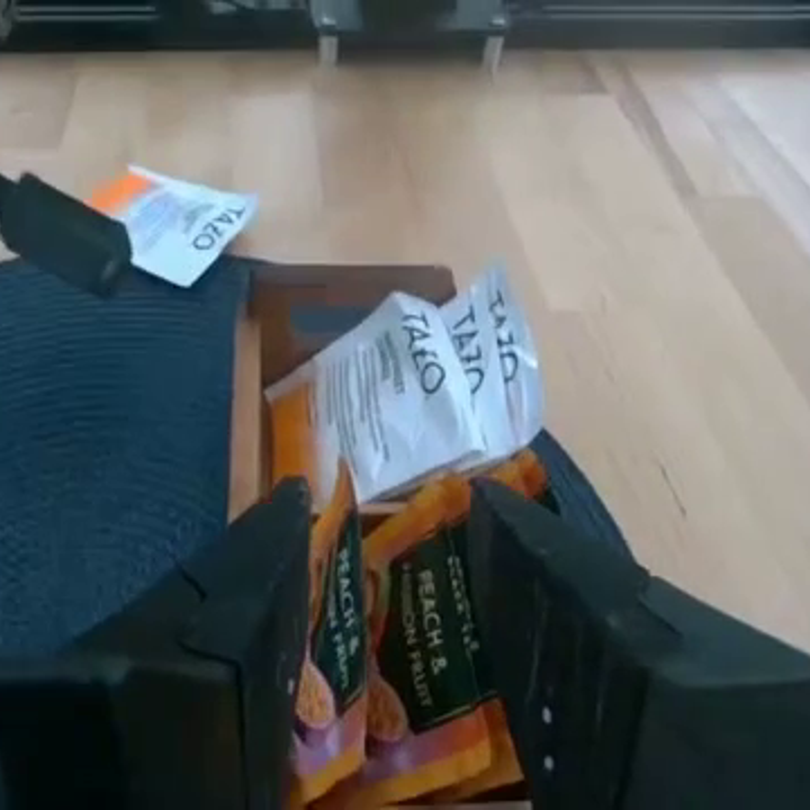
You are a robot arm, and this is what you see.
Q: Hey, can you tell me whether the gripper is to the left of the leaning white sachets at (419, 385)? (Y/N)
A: Y
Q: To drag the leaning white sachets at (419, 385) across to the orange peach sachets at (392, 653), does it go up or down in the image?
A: down
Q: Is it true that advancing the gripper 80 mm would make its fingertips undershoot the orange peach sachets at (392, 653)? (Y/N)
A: N
